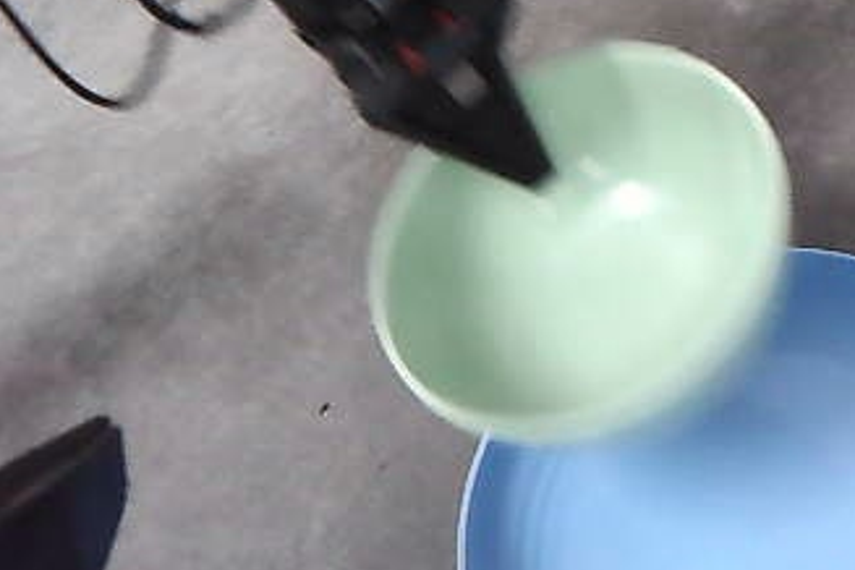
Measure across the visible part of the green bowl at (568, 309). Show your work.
Actual size: about 13.7 cm
Edge pixels: (406, 383), (765, 120)
Size in pixels = sqrt((765 - 406)^2 + (383 - 120)^2) = 445 px
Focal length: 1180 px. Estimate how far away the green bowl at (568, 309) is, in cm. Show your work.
Depth = focal length * actual size / size in pixels = 1180 * 13.7 / 445 = 36.3 cm
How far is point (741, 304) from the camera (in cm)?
34.6
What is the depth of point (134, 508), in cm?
47.8
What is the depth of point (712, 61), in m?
0.546
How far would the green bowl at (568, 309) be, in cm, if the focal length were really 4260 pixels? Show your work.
Depth = focal length * actual size / size in pixels = 4260 * 13.7 / 445 = 131.2 cm
